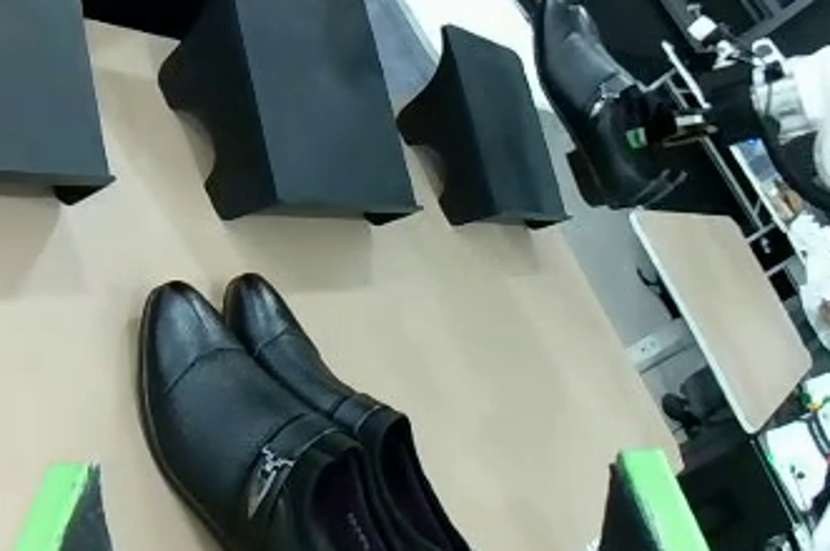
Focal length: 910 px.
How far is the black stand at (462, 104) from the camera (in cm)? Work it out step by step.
Physical size ≈ 23.6 cm
Opposite edges: (441, 35), (499, 221)
Apparent size = sqrt((499 - 441)^2 + (221 - 35)^2) = 195 px
Depth = focal length * physical size / apparent size = 910 * 23.6 / 195 = 110.1 cm
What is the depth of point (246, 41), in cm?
74.0
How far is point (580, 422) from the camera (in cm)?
103.0
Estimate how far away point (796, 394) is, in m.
2.401
